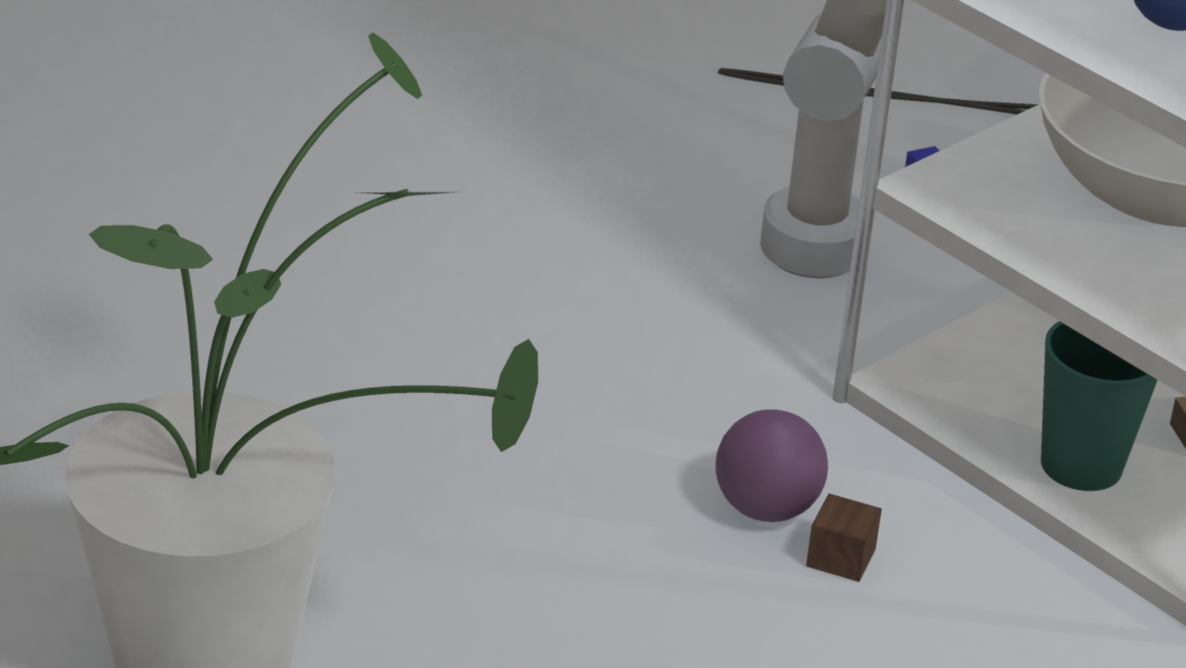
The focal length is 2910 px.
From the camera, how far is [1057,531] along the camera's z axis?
5.676ft

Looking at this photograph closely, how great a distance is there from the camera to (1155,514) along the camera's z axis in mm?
1735

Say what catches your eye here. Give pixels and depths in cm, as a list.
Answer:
- block (844,537): 167.7 cm

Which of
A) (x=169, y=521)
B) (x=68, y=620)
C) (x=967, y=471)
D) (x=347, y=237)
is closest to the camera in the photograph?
(x=169, y=521)

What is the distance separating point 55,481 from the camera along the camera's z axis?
172.0 centimetres

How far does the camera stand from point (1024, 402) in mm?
1821

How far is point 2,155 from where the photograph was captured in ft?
6.590

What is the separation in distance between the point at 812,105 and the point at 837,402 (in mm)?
196

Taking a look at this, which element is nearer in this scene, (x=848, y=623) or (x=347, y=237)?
(x=848, y=623)

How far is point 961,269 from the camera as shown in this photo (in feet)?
6.455

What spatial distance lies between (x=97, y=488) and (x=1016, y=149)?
0.616 meters

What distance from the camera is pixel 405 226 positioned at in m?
1.967

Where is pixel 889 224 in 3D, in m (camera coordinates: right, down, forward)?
(0.205, -0.076, 2.008)

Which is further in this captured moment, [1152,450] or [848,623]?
[1152,450]

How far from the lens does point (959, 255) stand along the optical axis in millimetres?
1709

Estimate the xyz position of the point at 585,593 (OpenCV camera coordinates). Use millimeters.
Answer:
(-4, 149, 1667)

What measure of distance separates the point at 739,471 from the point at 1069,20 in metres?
0.320

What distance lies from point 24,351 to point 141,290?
9.7cm
